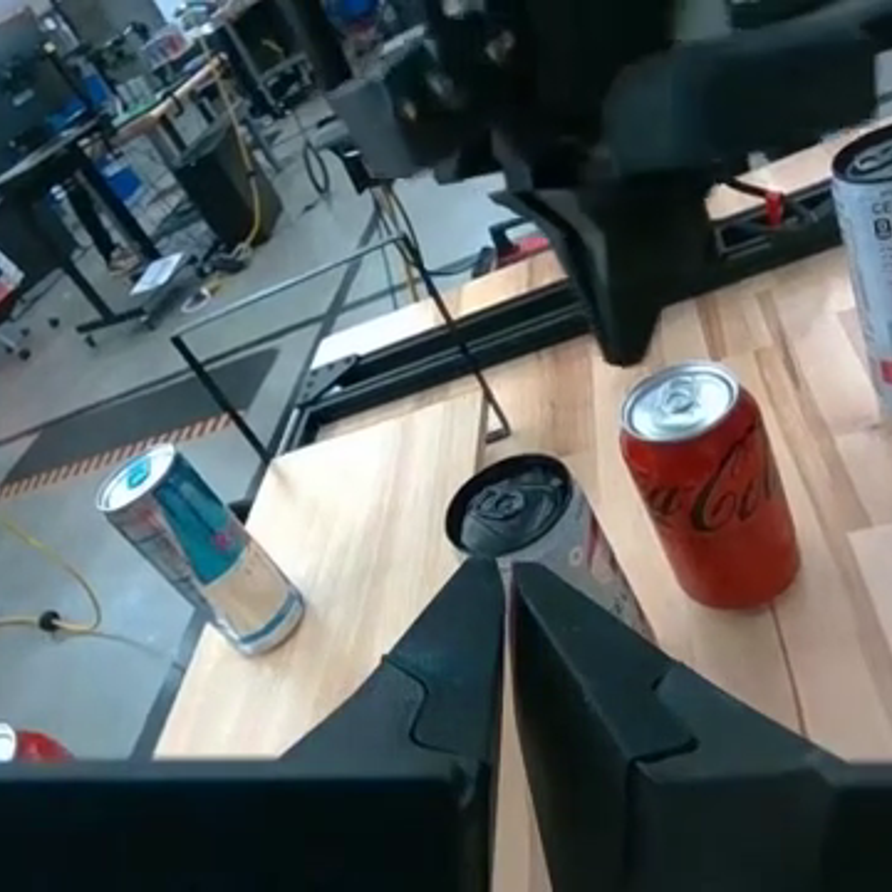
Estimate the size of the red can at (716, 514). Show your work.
Actual span ≈ 13.0 cm
Endpoints: (671, 367), (745, 608)
Apparent span = √((745 - 671)² + (608 - 367)²) = 252 px
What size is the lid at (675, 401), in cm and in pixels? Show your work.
Actual span ≈ 5.1 cm
Endpoints: (625, 401), (734, 401)
Apparent span = 734 - 625 = 109 px
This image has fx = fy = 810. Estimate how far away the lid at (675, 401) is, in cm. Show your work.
Distance from the camera = focal length · actual span / apparent span = 810 · 5.1 / 109 = 37.9 cm
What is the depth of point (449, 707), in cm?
6.5
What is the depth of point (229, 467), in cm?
277.7
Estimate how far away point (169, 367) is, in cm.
376.2
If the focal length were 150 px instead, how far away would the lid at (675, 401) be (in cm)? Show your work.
Distance from the camera = focal length · actual span / apparent span = 150 · 5.1 / 109 = 7.0 cm
